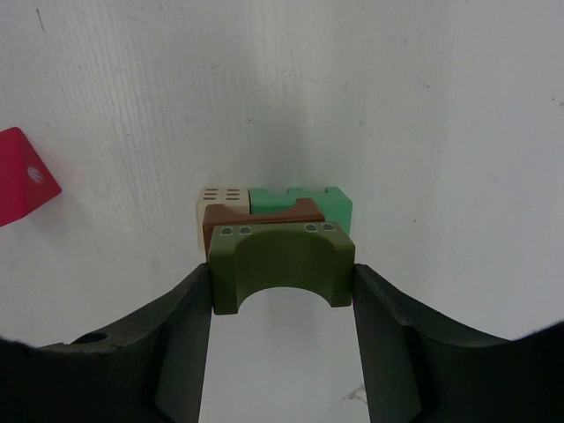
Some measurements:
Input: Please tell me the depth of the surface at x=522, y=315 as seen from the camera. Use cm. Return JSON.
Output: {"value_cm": 29.3}
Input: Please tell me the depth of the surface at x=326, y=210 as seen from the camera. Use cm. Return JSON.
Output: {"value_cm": 20.0}
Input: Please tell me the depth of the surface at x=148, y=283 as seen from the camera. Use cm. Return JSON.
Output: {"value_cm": 23.3}
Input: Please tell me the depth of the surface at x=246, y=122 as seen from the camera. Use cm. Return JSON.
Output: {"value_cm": 20.3}
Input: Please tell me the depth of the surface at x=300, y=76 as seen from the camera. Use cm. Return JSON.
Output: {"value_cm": 19.7}
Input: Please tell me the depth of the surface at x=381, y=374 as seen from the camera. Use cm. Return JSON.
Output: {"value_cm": 10.0}
